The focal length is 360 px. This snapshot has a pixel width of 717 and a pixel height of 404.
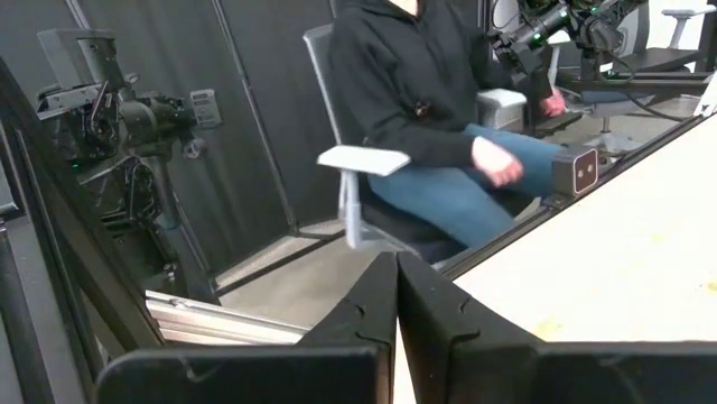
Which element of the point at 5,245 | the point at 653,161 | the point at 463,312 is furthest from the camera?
the point at 653,161

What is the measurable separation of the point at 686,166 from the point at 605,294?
0.274 metres

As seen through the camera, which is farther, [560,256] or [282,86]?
[282,86]

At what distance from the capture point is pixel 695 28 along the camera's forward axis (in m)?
2.178

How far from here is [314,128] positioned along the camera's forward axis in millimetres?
1688

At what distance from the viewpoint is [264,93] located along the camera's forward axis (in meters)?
1.536

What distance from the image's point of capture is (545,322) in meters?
0.268

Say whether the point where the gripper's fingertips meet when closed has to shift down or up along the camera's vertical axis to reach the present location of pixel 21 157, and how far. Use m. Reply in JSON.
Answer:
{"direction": "up", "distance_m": 0.034}

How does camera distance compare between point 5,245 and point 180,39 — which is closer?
point 5,245

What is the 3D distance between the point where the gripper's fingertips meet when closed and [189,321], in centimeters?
17.2

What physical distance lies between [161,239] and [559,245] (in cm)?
41.7

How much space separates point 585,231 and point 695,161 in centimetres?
21.9

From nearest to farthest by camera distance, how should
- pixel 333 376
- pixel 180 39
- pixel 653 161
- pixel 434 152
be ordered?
pixel 333 376
pixel 653 161
pixel 434 152
pixel 180 39

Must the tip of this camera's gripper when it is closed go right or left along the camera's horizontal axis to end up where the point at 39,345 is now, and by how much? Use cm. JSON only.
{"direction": "left", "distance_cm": 10.2}

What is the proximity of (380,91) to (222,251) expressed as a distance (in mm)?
1201

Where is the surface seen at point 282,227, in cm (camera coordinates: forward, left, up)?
(176.6, 38.4, -11.4)

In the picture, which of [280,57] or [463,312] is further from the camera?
[280,57]

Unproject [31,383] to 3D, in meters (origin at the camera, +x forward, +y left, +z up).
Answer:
(0.099, 0.090, -0.049)

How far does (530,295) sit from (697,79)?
22.77 inches

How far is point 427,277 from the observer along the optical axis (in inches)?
3.37

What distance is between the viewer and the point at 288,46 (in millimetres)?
1525

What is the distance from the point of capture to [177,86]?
1369mm

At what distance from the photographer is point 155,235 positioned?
15.73 inches

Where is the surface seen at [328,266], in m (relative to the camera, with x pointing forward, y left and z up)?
(1.568, 0.144, -0.269)

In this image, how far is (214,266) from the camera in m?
1.642

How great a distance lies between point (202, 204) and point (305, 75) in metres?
0.710

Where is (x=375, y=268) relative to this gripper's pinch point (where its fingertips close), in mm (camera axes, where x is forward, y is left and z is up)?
(-17, 7, 2)
